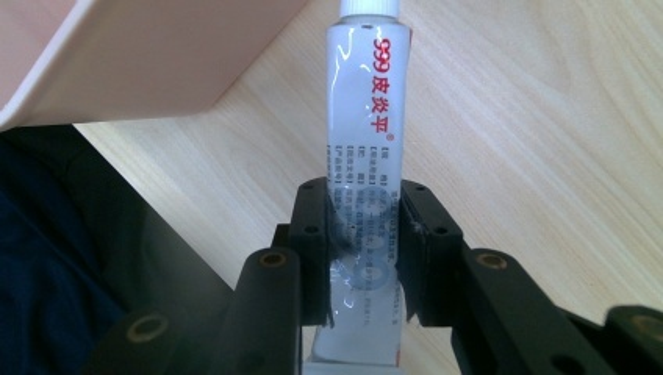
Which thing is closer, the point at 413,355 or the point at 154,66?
the point at 154,66

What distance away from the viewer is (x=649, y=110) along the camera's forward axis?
0.18 metres

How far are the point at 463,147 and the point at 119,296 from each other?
0.32m

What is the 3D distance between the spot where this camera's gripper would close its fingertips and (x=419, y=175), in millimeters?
107

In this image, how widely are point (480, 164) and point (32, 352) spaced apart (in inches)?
15.50

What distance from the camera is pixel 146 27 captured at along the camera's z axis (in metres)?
0.10

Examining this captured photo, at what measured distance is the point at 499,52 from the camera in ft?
0.61

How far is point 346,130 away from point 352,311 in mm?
53

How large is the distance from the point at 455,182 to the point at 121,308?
1.010 ft

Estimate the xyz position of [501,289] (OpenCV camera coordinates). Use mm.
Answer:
(31, 19, 62)

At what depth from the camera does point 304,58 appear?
20.1 centimetres

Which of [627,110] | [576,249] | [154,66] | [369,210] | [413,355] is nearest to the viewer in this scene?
[369,210]

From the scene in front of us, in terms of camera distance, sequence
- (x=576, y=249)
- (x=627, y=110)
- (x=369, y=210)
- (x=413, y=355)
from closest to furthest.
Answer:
(x=369, y=210) < (x=627, y=110) < (x=576, y=249) < (x=413, y=355)

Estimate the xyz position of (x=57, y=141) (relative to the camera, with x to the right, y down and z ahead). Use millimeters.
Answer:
(-248, -41, 305)

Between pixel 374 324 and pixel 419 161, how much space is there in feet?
0.41

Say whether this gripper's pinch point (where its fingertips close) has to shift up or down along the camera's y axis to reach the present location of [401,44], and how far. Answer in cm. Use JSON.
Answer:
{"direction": "up", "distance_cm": 4.2}

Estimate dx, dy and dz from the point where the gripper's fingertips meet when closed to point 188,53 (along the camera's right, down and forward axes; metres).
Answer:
(-0.066, -0.060, 0.024)

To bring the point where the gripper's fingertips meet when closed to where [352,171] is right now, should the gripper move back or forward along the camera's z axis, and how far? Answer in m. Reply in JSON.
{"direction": "back", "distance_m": 0.020}

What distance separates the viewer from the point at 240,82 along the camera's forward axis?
0.686ft

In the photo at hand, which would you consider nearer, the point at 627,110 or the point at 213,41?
the point at 213,41

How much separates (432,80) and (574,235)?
128mm

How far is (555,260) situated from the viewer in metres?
0.21

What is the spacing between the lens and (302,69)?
0.20 meters

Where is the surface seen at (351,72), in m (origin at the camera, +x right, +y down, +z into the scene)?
(0.005, -0.029, 0.087)

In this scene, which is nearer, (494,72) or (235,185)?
(494,72)

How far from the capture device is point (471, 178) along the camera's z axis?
8.07 inches

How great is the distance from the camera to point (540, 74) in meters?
0.19
